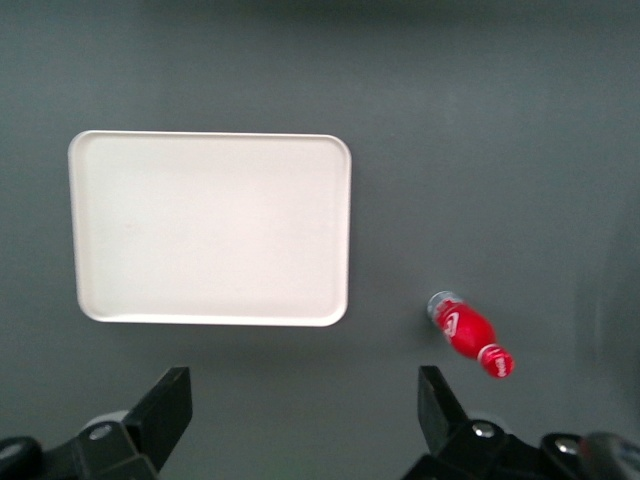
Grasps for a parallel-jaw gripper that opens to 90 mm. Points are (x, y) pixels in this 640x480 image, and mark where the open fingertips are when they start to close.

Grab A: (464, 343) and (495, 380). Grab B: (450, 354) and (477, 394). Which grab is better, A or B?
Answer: A

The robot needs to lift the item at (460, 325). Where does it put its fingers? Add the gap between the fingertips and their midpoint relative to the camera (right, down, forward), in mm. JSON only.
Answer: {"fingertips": [[473, 373], [500, 334]], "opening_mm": 48, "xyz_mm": [166, 116, 393]}

